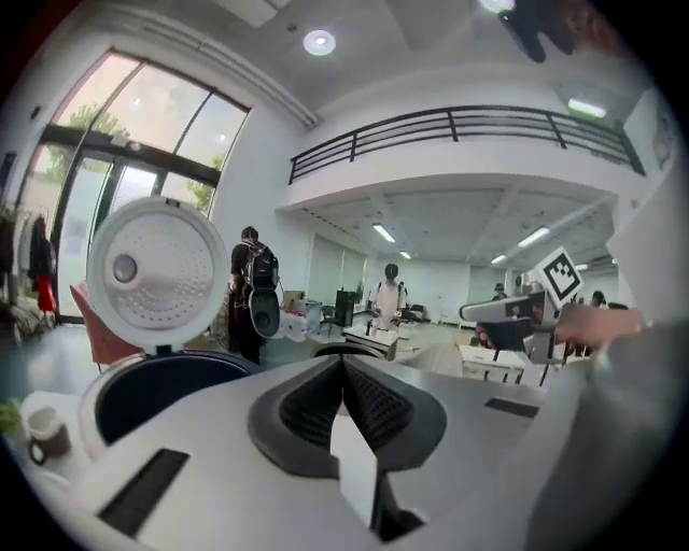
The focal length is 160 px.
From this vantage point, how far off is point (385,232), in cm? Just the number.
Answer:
352.7
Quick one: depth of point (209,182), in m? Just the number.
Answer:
2.125
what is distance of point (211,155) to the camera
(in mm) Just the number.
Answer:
2029
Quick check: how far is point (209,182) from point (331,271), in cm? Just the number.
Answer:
363.9
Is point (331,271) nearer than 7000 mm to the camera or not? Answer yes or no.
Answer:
Yes.
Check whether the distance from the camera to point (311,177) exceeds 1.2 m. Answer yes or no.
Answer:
Yes.
